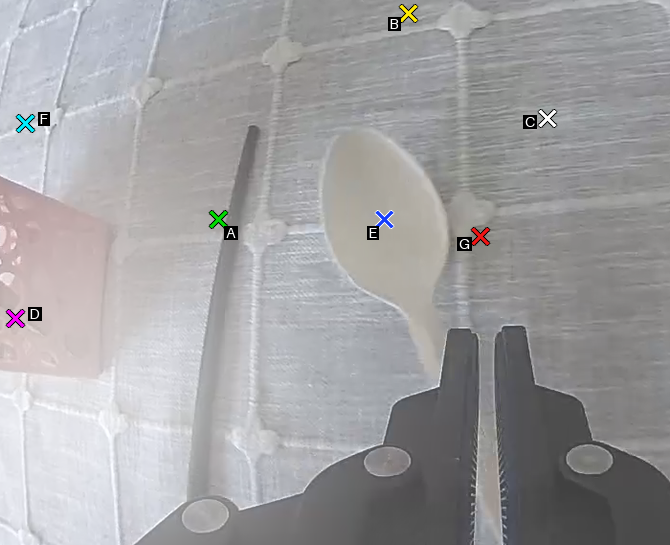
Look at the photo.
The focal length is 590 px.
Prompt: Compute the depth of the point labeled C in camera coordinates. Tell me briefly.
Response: The point labeled C sits about 16.6 centimetres away.

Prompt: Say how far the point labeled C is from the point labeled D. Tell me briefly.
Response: Best guess: 19.7 centimetres.

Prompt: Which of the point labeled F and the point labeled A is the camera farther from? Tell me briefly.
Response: It would be the point labeled F.

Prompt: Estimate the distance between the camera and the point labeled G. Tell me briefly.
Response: About 17.0 centimetres.

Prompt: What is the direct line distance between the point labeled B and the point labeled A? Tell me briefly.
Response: 10.1 centimetres

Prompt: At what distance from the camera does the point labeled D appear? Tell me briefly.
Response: Looks like 19.6 centimetres.

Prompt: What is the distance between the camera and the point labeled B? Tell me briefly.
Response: It's about 19.4 centimetres away.

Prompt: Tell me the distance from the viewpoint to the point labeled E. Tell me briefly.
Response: Close to 18.2 centimetres.

